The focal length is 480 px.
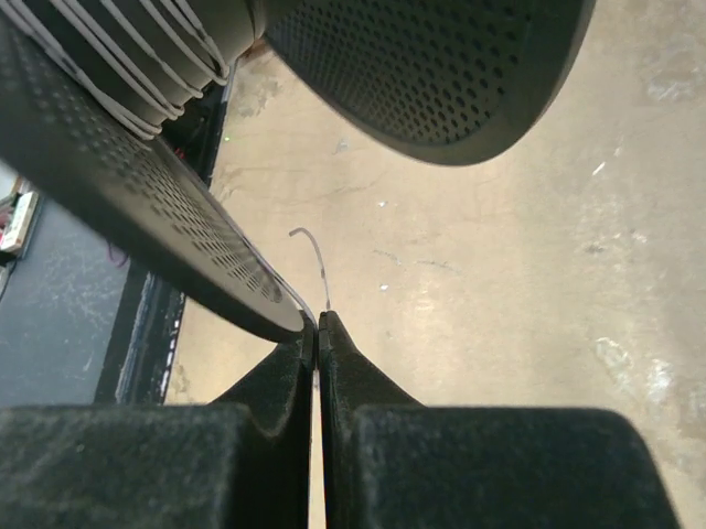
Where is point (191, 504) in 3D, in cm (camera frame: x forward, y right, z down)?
(2.9, -1.0, 1.5)

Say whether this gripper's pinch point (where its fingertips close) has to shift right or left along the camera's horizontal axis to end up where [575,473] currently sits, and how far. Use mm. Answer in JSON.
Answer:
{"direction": "right", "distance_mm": 26}

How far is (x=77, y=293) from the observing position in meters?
0.60

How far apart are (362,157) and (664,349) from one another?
0.26 metres

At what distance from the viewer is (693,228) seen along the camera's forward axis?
260 millimetres

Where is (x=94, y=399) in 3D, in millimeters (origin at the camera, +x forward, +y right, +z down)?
(491, -278, 145)

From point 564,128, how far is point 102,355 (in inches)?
19.60

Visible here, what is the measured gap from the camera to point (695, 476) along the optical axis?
22.3 centimetres

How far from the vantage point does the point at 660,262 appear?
0.26m

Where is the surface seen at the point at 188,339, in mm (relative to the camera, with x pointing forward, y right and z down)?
(454, -161, 73)

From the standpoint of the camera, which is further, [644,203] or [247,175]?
[247,175]

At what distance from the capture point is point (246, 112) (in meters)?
0.55

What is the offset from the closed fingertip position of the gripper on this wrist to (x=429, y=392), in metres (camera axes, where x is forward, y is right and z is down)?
(0.155, 0.059, 0.063)

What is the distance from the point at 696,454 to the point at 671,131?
0.17 m

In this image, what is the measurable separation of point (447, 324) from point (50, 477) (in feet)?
0.98

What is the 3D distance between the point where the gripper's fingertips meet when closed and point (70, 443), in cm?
11.8

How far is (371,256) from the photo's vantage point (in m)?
0.37

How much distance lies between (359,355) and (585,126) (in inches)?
10.85

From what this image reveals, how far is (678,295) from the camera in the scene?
0.829ft

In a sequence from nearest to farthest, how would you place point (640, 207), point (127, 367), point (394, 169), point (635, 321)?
1. point (635, 321)
2. point (640, 207)
3. point (394, 169)
4. point (127, 367)

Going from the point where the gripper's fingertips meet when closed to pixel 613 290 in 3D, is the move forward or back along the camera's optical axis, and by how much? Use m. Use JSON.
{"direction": "forward", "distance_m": 0.121}

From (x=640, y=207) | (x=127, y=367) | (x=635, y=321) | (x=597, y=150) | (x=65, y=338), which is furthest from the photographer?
(x=65, y=338)

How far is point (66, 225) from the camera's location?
70.1 cm

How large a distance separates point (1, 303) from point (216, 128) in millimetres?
492

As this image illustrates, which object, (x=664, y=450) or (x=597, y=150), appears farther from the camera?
(x=597, y=150)

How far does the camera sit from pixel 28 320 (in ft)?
2.15
